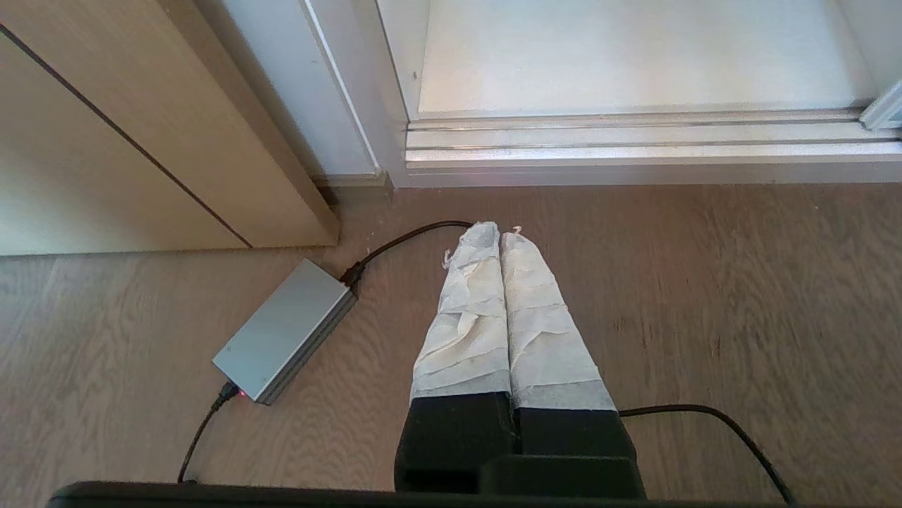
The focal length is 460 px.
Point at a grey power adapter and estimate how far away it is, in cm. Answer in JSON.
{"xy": [268, 351], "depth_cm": 67.7}
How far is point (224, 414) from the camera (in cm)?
70.2
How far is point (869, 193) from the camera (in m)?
0.78
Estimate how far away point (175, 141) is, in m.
0.53
